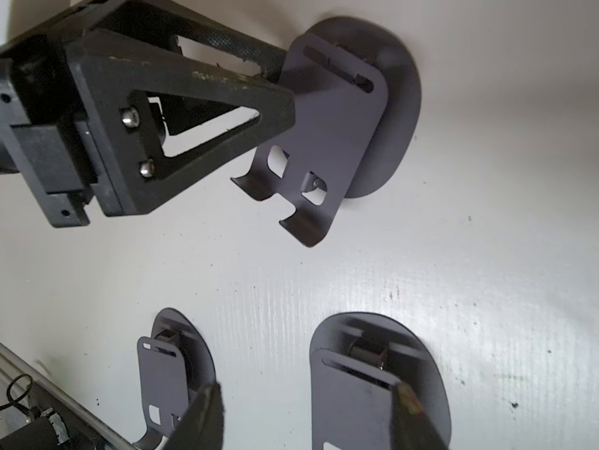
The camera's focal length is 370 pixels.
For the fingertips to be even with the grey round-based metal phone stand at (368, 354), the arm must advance 3.1 inches.
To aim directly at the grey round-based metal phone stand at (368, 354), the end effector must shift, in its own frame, down.
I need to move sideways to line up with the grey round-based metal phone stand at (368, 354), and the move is 1.3 inches right.
